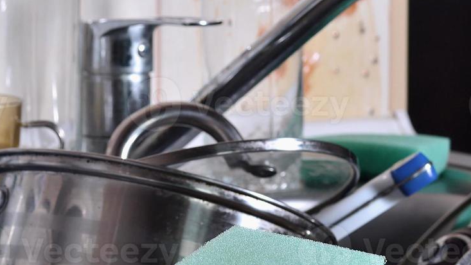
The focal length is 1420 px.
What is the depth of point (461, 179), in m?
1.03
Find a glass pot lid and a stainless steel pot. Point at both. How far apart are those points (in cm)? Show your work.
Glass pot lid: pixel (272, 168), depth ≈ 89.2 cm
Stainless steel pot: pixel (90, 221), depth ≈ 74.4 cm
Difference across the image ≈ 12.3 cm
Depth difference = 89.2 − 74.4 = 14.8 cm
Straight-line distance = √(difference across the image² + depth difference²) = √(12.3² + 14.8²) = 19.2 cm
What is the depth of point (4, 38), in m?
0.97
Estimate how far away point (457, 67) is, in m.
1.20
